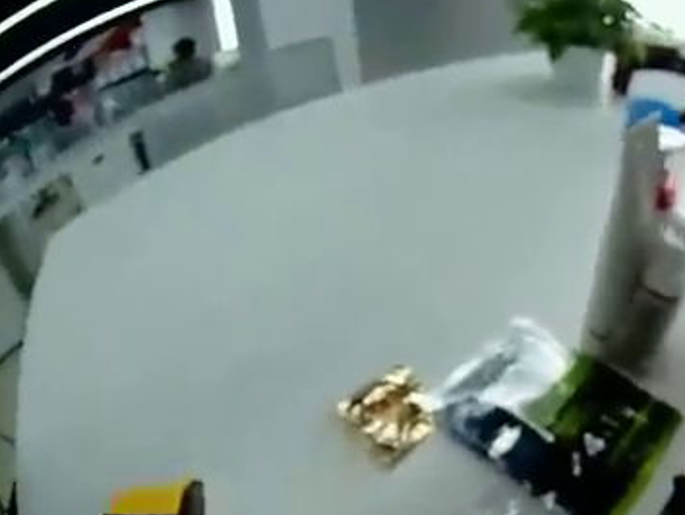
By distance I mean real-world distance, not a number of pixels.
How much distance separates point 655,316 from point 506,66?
1279 millimetres

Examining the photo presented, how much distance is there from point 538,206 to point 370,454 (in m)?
0.35

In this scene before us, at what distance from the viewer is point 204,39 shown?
3.73 meters

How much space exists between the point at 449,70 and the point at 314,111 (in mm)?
530

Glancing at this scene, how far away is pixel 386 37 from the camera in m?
3.00

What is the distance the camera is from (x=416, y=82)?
1.15m

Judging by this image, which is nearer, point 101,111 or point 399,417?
point 399,417

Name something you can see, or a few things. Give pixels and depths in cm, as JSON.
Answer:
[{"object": "potted plant", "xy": [579, 16], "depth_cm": 75.2}, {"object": "small bottle", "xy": [666, 273], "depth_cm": 18.6}, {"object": "white tube", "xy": [627, 239], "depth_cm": 19.0}]

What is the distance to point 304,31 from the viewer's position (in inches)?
96.27

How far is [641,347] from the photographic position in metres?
0.22

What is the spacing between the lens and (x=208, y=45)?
3.72m

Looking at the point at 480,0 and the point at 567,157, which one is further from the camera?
the point at 480,0

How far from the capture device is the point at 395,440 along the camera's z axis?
0.25m

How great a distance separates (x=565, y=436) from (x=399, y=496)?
114mm

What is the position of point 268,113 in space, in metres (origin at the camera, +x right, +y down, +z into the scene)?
(-0.241, -0.442, 1.201)

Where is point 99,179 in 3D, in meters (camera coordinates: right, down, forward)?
(-1.333, -0.453, 1.923)

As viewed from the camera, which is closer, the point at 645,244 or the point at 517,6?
the point at 645,244

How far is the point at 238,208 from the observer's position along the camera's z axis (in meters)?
0.63
